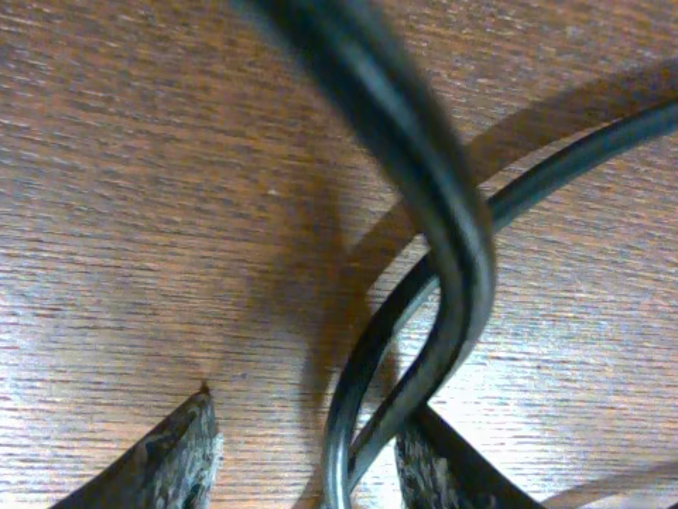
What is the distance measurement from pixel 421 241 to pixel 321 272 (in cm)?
2.0

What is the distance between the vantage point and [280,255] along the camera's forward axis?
0.280 ft

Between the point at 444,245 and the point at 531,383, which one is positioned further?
the point at 531,383

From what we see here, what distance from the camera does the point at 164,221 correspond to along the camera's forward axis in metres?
0.080

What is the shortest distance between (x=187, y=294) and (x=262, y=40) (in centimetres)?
4.7

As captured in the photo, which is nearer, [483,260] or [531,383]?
[483,260]

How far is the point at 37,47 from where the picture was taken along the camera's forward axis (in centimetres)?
6.7

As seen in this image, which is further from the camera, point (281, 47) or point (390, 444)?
point (390, 444)

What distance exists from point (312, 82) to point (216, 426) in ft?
0.226

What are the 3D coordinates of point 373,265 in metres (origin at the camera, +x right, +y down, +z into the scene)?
(0.007, 0.002, 0.089)

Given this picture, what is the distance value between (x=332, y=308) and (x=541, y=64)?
0.189 ft

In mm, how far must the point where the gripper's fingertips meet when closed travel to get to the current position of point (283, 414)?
7

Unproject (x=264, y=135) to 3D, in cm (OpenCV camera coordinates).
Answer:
(-1.3, -2.0, 7.7)

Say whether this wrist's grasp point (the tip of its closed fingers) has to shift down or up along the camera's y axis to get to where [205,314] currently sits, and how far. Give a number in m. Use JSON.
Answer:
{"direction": "up", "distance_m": 0.022}

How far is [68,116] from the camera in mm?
71

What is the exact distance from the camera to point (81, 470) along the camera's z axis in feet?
0.315

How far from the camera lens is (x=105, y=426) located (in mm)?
93

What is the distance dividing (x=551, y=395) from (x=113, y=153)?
0.105 m

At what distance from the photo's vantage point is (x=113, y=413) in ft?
0.302

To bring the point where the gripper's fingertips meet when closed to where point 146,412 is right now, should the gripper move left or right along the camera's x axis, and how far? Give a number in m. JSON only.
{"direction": "left", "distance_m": 0.034}

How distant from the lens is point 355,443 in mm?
101

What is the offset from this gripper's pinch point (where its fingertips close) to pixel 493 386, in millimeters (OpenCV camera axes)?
(41, -4, 10)

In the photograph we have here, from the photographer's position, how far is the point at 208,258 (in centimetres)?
8.3

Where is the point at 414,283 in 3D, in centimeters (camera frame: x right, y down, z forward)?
(1.4, 0.6, 8.9)

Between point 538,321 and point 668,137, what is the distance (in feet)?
0.140
